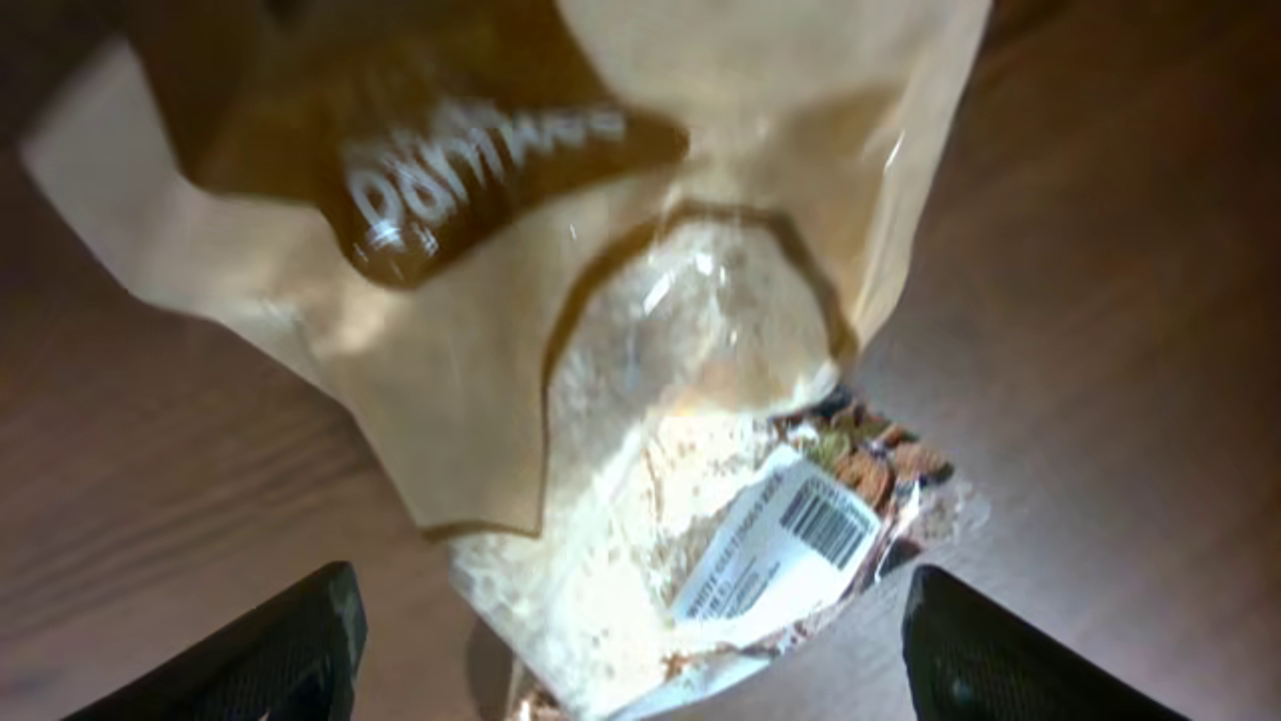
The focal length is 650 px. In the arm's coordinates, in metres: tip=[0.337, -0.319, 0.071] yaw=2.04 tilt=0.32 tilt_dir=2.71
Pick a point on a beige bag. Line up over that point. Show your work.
Beige bag: at (541, 211)
Spot straight below the gripper: (596, 509)
Gap right in the picture ≈ -0.008 m
Gap up in the picture ≈ 0.055 m
Picture right, in the arm's axes = (cos(yaw), sin(yaw)) = (cos(2.04), sin(2.04)) = (-0.452, 0.892)
Picture up, in the arm's axes = (-sin(yaw), cos(yaw)) = (-0.892, -0.452)
Move = gap right × picture right + gap up × picture up = -0.008 × (-0.452, 0.892) + 0.055 × (-0.892, -0.452) = (-0.045, -0.032) m
Goal = tip + move = (0.337, -0.319) + (-0.045, -0.032) = (0.292, -0.351) m
Distance to move = √((-0.045)² + (-0.032)²) = 0.055 m
Lined up before moving (within 0.02 m)? 0.055 ≥ 0.02, so no
